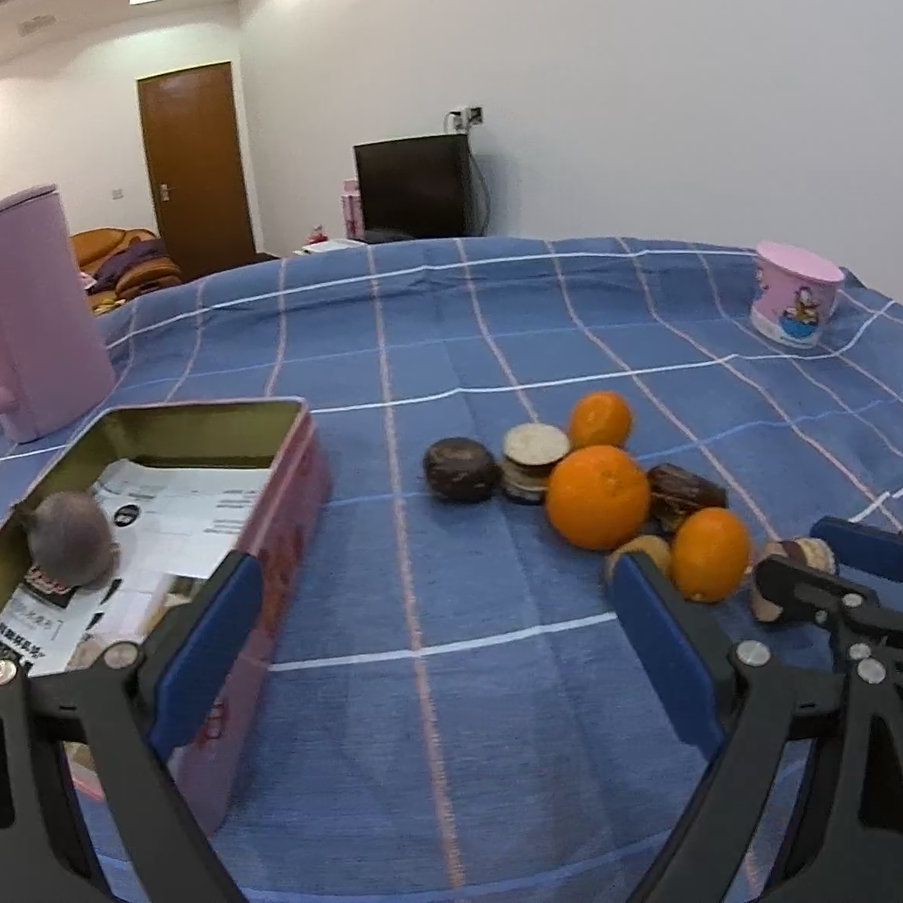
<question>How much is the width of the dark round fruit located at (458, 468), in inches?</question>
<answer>Best guess: 1.4in.</answer>
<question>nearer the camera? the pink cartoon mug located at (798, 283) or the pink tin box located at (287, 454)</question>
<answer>I'd say the pink tin box.</answer>
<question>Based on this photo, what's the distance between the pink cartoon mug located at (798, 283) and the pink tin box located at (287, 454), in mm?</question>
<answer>Straight line: 445mm.</answer>
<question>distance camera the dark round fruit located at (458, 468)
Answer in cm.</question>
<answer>I'd say 21.8cm.</answer>
